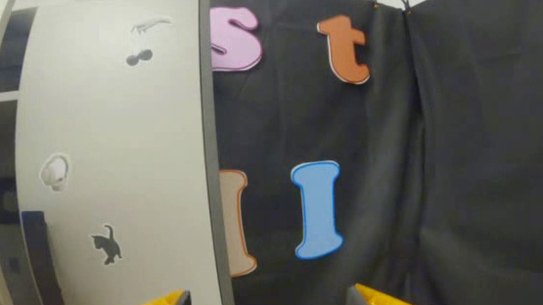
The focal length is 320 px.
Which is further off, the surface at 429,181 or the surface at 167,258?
The surface at 429,181

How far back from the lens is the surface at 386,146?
0.995 metres

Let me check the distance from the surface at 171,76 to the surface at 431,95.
0.939 metres

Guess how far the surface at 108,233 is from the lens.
0.367 metres

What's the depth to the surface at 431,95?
1.011 metres

